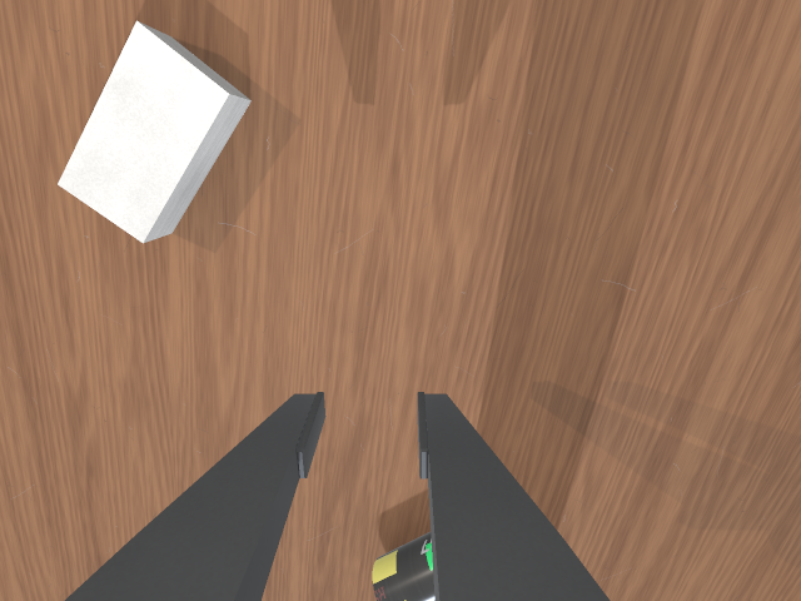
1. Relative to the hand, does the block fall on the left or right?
Left.
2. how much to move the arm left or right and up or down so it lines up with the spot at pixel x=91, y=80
11.1 centimeters to the left and 8.9 centimeters up.
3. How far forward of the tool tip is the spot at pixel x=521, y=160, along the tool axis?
7.9 centimeters.
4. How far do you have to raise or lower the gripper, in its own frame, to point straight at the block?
6.9 centimeters up.
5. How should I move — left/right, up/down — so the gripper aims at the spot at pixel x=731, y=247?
14.3 centimeters to the right and 2.6 centimeters up.
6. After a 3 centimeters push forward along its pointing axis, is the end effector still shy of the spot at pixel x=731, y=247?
Yes.
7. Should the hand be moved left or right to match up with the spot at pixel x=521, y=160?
Right.
